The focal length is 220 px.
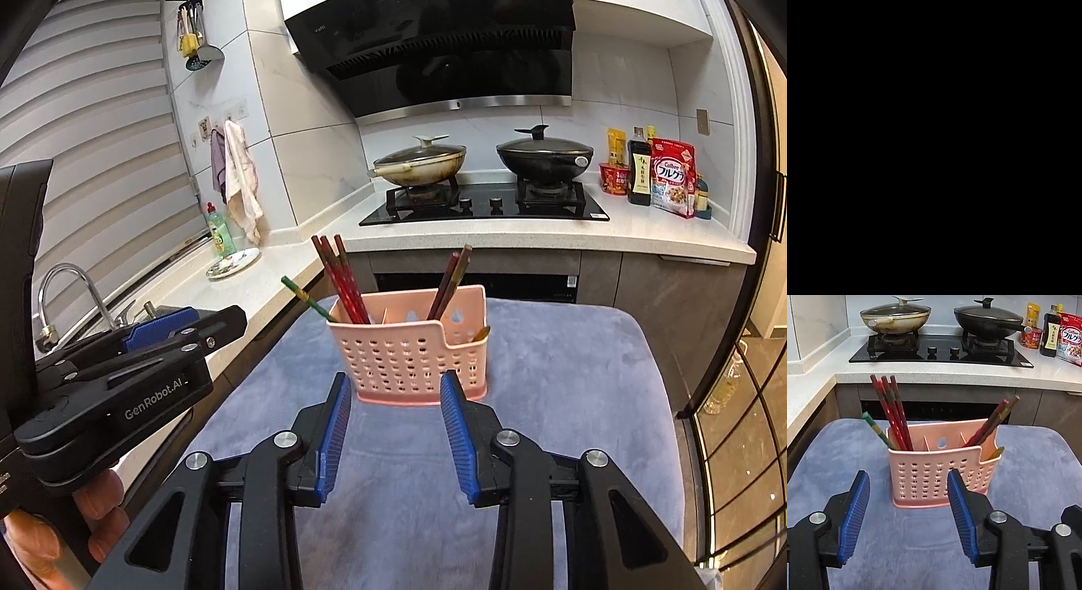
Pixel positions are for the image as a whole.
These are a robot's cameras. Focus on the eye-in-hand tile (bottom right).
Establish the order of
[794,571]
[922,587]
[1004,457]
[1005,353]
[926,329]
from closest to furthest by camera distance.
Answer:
[794,571] → [922,587] → [1004,457] → [1005,353] → [926,329]

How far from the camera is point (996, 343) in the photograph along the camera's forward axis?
940 millimetres

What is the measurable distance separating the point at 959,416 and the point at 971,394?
0.105m

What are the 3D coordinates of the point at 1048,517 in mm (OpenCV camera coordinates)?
(229, 153, 390)

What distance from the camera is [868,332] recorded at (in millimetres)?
1157

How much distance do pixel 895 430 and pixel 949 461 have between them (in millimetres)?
94

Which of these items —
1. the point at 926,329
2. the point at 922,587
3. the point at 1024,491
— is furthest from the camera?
the point at 926,329

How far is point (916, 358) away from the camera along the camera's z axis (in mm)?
829

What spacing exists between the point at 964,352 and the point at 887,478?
2.274ft

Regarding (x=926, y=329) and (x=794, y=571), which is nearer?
(x=794, y=571)

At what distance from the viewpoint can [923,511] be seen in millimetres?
398

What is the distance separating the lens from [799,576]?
51mm

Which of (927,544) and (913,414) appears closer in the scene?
(927,544)

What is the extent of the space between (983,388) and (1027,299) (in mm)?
774

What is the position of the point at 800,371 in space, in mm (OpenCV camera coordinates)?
(-505, -258, 707)

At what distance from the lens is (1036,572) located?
30.5 centimetres

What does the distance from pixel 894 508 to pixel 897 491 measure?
1.74 inches

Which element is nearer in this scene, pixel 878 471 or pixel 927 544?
pixel 927 544

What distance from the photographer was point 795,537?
0.214 feet

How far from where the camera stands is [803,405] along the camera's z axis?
545 mm

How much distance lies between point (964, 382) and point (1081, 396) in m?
0.534

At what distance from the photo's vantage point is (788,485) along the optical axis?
1.334 feet

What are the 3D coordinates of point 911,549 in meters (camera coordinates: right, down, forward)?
(-0.033, 0.177, 0.338)
